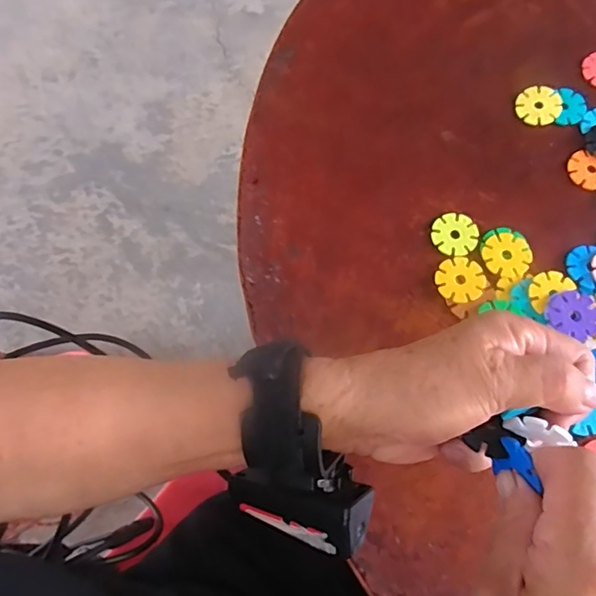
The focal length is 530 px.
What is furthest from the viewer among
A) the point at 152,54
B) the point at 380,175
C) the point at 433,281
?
the point at 152,54

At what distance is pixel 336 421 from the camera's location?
0.733 ft

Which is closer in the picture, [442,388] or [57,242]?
[442,388]

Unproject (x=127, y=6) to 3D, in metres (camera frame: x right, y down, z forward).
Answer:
(-0.365, -0.627, 1.179)

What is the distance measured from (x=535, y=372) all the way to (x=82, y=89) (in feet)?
3.648

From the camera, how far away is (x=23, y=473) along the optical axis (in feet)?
0.754

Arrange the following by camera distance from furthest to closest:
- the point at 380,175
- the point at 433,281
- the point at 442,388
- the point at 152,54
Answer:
the point at 152,54, the point at 380,175, the point at 433,281, the point at 442,388

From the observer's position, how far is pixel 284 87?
16.02 inches

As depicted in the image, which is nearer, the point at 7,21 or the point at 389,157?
the point at 389,157

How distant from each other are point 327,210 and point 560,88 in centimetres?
20.0

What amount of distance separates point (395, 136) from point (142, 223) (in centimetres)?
70.5

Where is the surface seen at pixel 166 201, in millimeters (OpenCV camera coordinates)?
(-243, -178, 1001)

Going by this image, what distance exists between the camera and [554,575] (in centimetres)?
15.3

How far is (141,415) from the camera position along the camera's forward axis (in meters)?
0.232

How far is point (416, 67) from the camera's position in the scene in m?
0.404

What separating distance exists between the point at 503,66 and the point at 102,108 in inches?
34.92

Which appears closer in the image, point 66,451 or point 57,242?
point 66,451

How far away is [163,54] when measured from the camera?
110.8cm

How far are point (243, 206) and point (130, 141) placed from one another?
2.557 feet

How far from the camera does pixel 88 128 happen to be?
3.508ft

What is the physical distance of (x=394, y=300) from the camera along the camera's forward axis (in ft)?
1.126

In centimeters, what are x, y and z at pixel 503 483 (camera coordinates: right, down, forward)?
(8.5, 7.6, 21.0)

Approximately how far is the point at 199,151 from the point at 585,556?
96.7 centimetres
